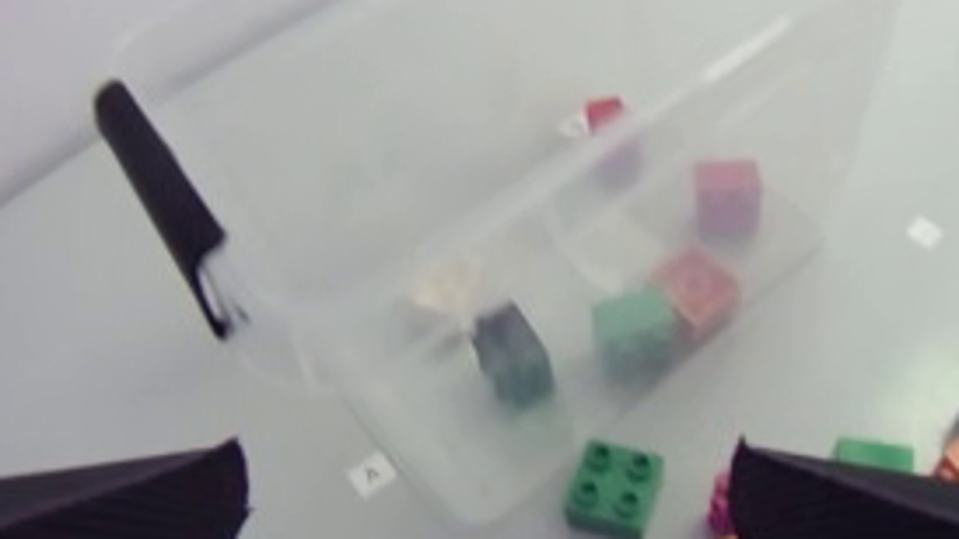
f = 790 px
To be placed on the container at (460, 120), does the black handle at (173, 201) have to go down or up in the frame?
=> up
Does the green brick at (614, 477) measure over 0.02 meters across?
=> yep
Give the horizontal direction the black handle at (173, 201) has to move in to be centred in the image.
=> right
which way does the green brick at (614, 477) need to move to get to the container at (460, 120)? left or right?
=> left
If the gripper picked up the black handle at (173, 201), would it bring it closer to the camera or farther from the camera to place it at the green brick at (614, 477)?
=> farther
